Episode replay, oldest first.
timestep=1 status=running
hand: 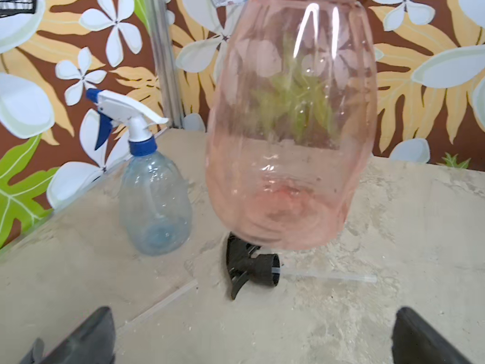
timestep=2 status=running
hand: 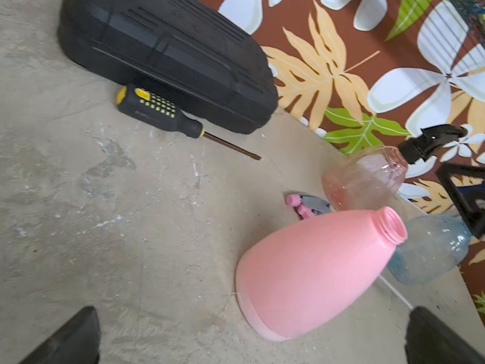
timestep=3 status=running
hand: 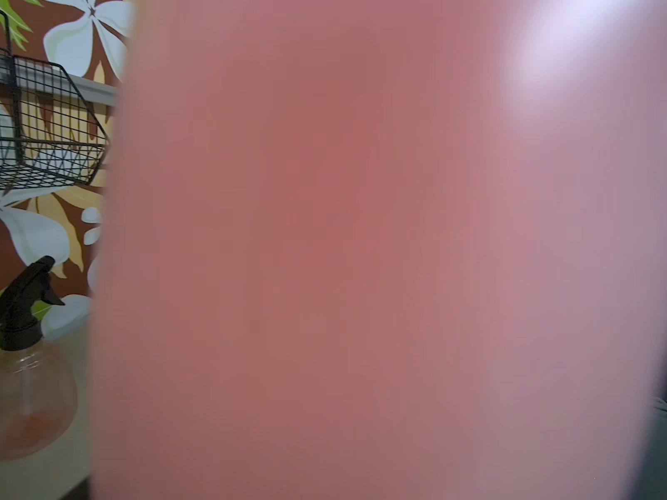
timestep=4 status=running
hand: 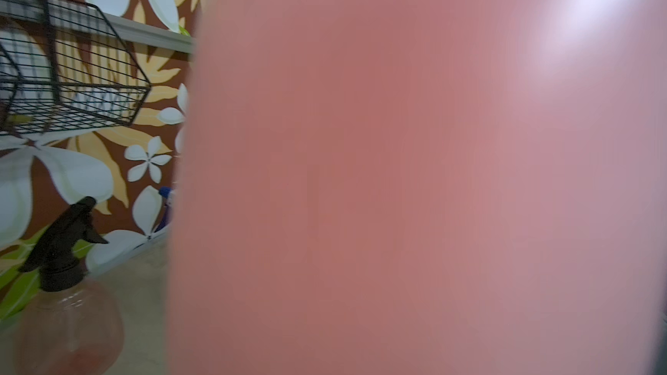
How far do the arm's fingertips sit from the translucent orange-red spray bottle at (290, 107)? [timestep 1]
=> about 79 mm
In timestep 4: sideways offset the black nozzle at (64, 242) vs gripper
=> 324 mm to the left
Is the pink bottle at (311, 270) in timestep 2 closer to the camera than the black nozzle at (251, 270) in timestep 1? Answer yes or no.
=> yes
